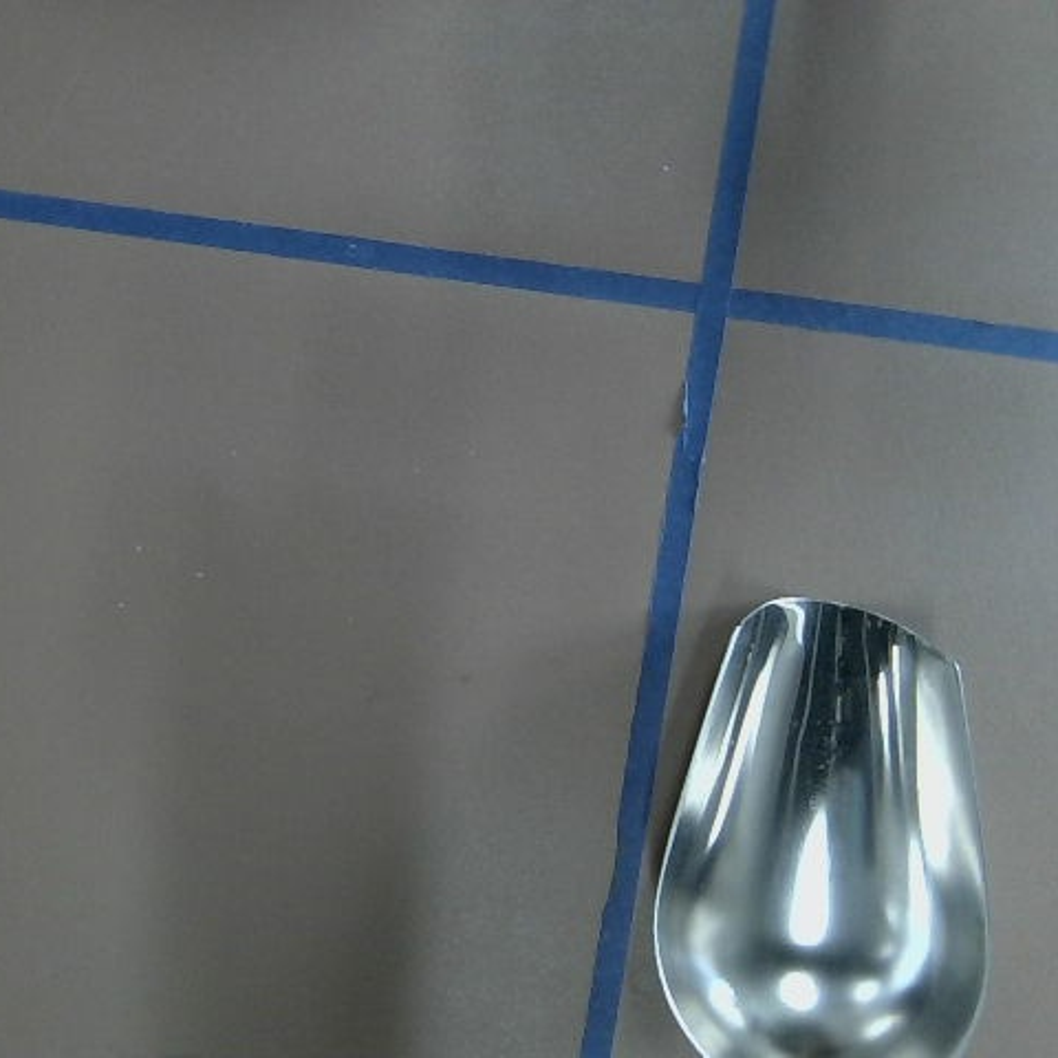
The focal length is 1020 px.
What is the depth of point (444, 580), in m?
0.346
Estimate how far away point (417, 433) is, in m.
0.346
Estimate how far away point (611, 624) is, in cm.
34.2
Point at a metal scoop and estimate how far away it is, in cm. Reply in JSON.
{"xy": [827, 860], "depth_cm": 31.8}
